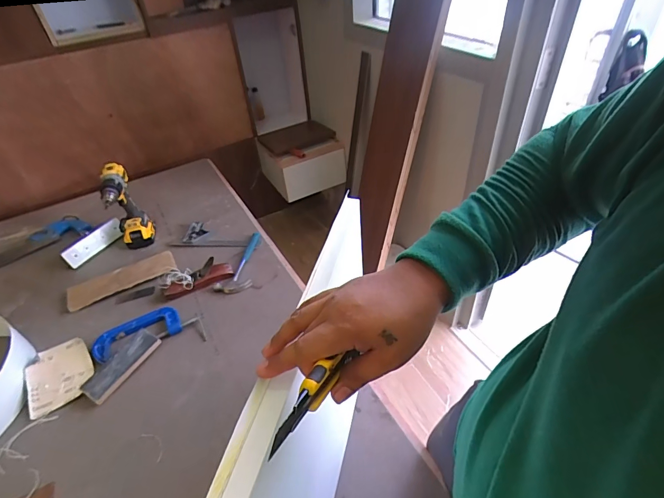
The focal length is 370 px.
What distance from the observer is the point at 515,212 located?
13.54 inches

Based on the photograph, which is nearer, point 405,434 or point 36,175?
point 405,434

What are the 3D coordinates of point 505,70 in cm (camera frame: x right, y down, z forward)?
(44.2, -45.7, 97.1)

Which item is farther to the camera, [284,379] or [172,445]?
[172,445]

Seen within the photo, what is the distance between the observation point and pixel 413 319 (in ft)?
0.985

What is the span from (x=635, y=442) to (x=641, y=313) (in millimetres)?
62

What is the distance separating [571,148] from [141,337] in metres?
0.908

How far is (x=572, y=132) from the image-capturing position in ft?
1.101

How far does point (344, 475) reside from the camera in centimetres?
66.7

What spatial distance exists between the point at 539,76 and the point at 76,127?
174.4 cm

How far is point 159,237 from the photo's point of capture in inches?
47.49

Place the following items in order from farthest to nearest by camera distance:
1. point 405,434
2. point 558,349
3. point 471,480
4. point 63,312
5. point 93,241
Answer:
point 93,241 → point 63,312 → point 405,434 → point 471,480 → point 558,349

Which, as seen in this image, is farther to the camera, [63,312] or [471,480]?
[63,312]

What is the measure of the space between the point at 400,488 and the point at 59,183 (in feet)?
5.846

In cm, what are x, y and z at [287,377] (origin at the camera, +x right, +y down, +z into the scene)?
(-4.2, 11.8, 34.1)

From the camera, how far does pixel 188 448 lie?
0.712m

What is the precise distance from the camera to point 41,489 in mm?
670

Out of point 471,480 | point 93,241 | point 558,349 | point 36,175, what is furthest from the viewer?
point 36,175

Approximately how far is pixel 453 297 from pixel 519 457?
4.75 inches

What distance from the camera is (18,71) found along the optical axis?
4.530 feet

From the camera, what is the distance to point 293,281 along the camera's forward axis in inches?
39.85

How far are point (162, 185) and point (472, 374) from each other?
1.306m

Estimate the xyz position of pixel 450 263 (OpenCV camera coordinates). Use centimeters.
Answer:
(9.9, 1.2, 31.6)
